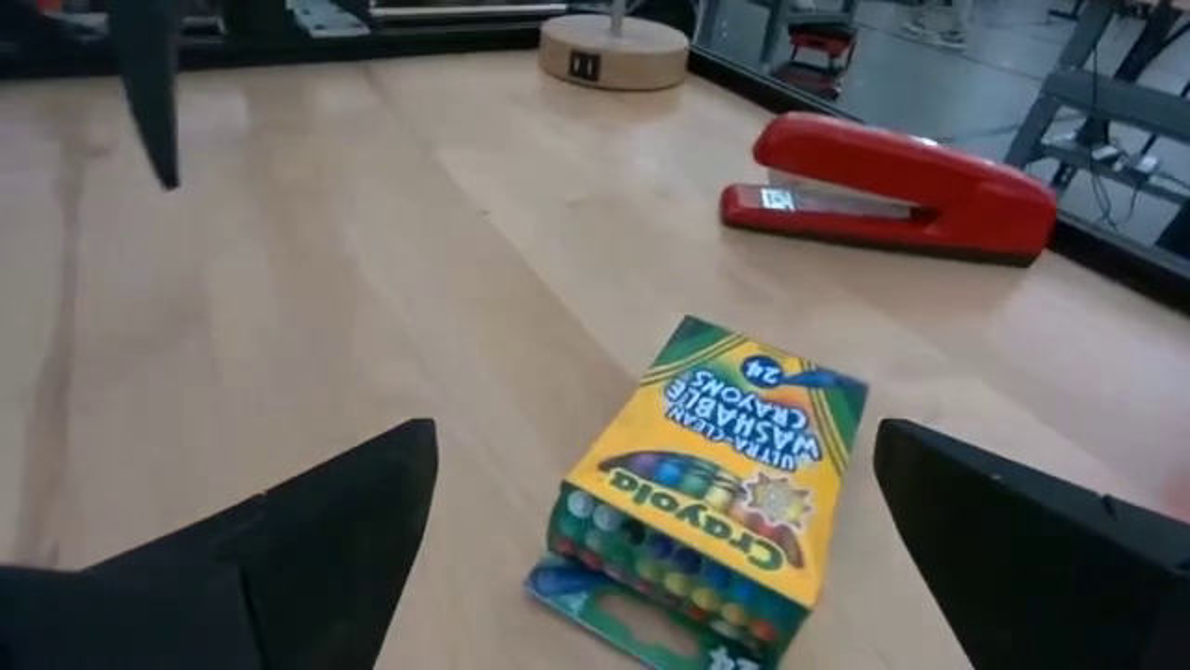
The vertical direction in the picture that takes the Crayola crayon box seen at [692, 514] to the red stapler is up.
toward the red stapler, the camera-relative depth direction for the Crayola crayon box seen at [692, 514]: farther
